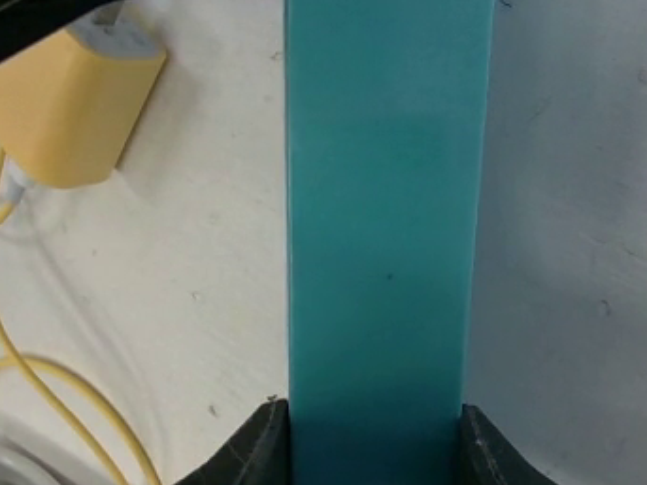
**Question:** Am I right that the spot at pixel <563, 361> is closer to the camera than the spot at pixel <406, 217>, or not? Yes or no?
**Answer:** No

**Question:** What's the z-distance of the spot at pixel <572, 438> from the camera? Use cm.
**Answer:** Roughly 15.7 cm

**Question:** Can you tell how far the spot at pixel <561, 100> is from the camera? Use cm.
**Answer:** Roughly 14.5 cm

**Question:** Nearer to camera: the spot at pixel <357, 157>, or the spot at pixel <642, 150>?
**Answer:** The spot at pixel <357, 157>

